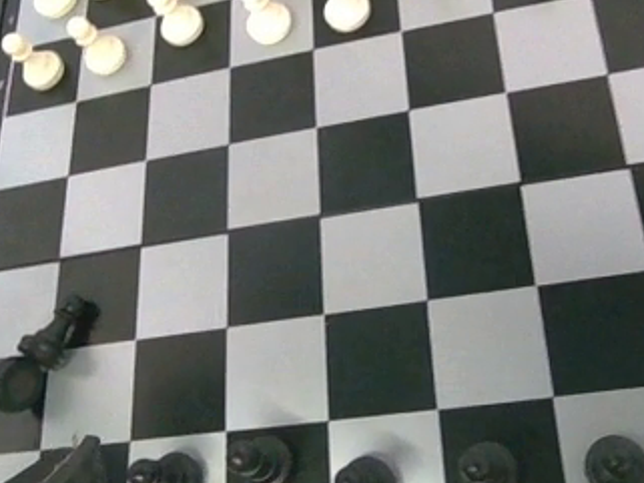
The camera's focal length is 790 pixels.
The real-world distance between point (360, 441) and point (476, 261) is approximately 61 mm.
From the viewpoint of this photo, point (636, 93) is 231 mm away.
From the viewpoint of this photo, point (360, 441) is 220 mm away.
The distance between the camera and point (476, 261) comes out to 228 mm.
